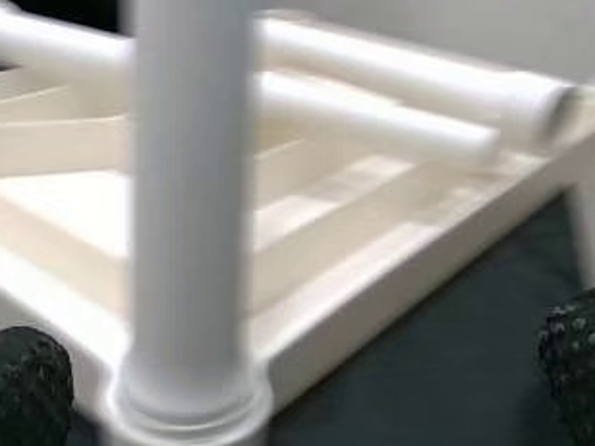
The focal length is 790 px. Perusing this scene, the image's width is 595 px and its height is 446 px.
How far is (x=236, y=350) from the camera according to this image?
0.261 m

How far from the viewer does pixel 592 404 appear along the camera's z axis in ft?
0.292

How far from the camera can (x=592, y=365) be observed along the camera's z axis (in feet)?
0.292

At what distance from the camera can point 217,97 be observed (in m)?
0.219

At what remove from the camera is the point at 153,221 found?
23.1 cm

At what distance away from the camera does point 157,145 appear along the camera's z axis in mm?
223

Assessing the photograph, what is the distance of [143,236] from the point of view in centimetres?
23.5
